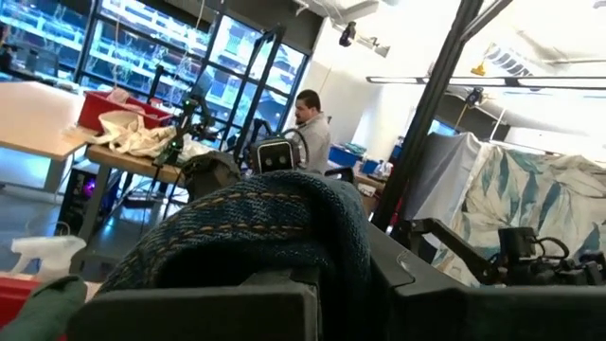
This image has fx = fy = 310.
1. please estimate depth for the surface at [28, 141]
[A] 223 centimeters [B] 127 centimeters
[B] 127 centimeters
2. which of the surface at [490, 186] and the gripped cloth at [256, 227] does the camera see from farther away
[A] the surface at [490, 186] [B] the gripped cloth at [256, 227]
[A] the surface at [490, 186]
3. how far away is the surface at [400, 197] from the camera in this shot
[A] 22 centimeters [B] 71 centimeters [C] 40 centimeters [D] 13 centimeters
[B] 71 centimeters
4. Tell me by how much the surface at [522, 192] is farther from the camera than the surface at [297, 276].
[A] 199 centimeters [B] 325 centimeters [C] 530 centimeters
[A] 199 centimeters
